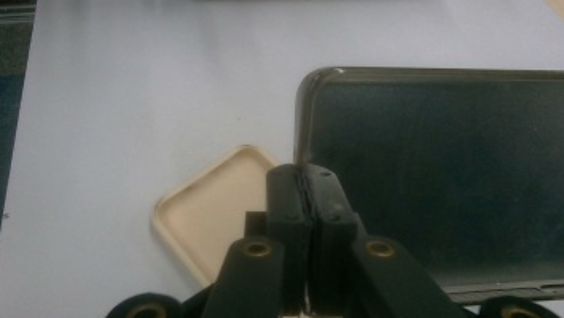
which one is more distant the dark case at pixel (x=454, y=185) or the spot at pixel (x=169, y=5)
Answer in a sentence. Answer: Between the dark case at pixel (x=454, y=185) and the spot at pixel (x=169, y=5), the more distant from the lens is the spot at pixel (x=169, y=5).
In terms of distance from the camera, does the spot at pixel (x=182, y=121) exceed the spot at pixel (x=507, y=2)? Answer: No.
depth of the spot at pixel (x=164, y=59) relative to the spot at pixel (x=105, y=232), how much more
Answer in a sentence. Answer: The depth of the spot at pixel (x=164, y=59) exceeds that of the spot at pixel (x=105, y=232) by 7 centimetres.
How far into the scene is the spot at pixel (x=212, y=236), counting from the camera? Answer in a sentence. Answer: The camera's distance to the spot at pixel (x=212, y=236) comes out to 20 centimetres.
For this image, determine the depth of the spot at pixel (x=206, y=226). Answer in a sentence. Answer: The z-distance from the camera to the spot at pixel (x=206, y=226) is 20 centimetres.
